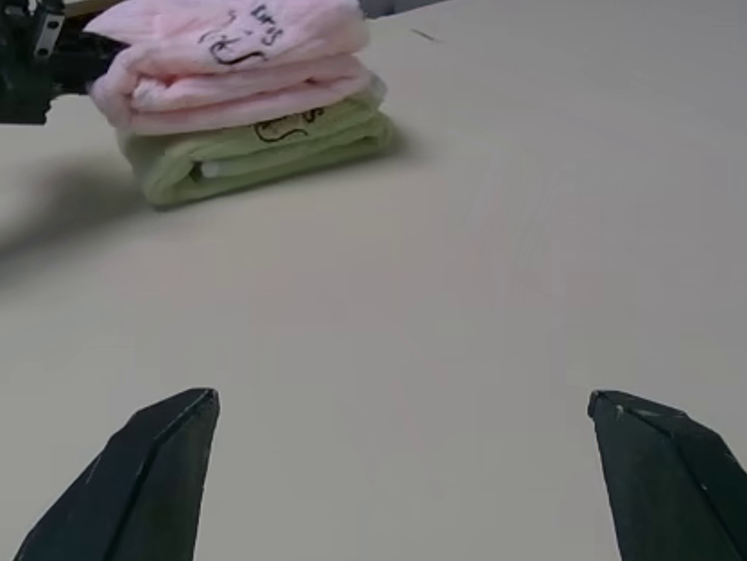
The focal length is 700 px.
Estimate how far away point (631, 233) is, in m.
0.375
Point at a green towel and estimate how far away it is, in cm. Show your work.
Pixel: (190, 167)
Endpoints: (135, 172), (391, 126)
Apparent span = √((391 − 135)² + (172 − 126)²) = 260 px
Real span ≈ 17.7 cm
Depth = focal length × real span / apparent span = 700 × 17.7 / 260 = 47.7 cm
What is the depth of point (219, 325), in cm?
32.9
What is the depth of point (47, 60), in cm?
38.4
